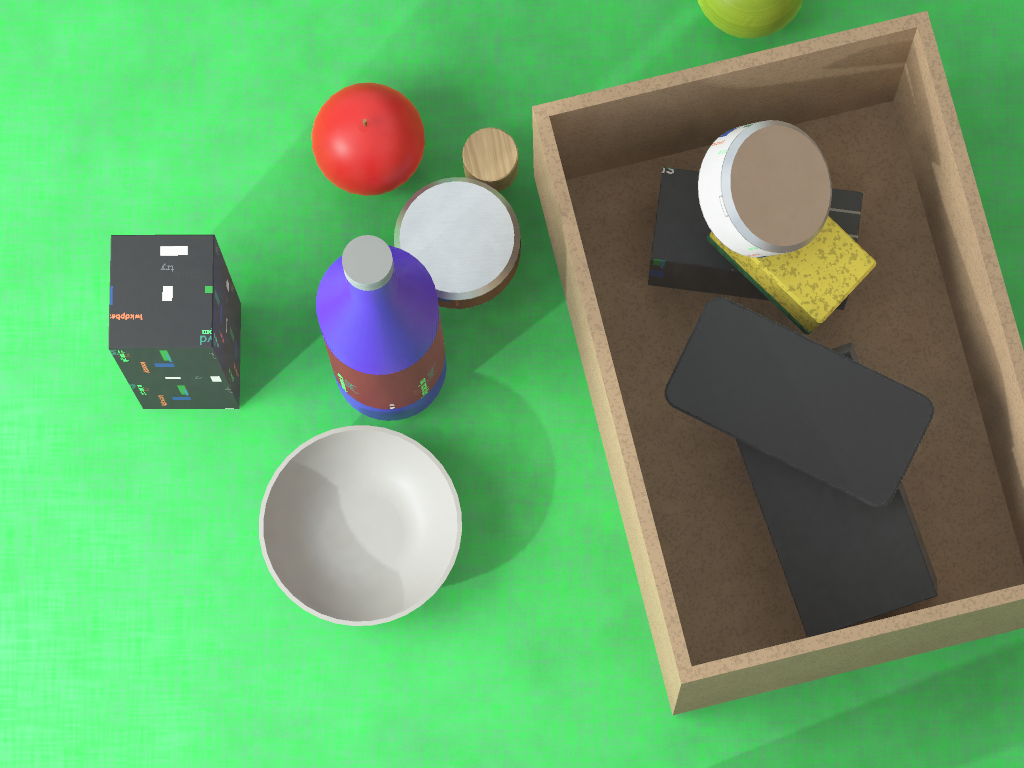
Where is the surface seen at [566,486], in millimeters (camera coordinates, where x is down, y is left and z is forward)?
(69, -37, 2408)

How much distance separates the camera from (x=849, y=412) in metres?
2.281

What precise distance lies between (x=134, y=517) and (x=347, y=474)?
0.478ft

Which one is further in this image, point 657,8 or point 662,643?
point 657,8

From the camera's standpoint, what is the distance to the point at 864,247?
2436 mm

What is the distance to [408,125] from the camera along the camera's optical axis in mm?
2398

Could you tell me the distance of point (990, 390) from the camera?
2353 mm

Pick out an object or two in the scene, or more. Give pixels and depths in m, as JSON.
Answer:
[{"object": "cylinder", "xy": [491, 158], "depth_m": 2.422}, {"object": "bowl", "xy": [360, 525], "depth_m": 2.400}]

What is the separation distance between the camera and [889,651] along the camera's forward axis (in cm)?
232.2

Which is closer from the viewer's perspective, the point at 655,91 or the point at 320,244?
the point at 655,91

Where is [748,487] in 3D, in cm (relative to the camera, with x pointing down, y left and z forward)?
(6.9, -15.8, 240.3)

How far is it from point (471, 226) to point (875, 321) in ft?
0.919

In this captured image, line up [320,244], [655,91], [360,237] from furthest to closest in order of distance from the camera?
[320,244]
[655,91]
[360,237]

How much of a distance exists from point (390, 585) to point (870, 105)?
1.522ft

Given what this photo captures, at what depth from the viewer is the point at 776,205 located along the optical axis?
7.465 ft

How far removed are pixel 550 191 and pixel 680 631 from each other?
303mm

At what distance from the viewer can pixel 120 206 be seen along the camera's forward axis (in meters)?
2.452

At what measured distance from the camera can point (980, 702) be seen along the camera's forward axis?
2.375m
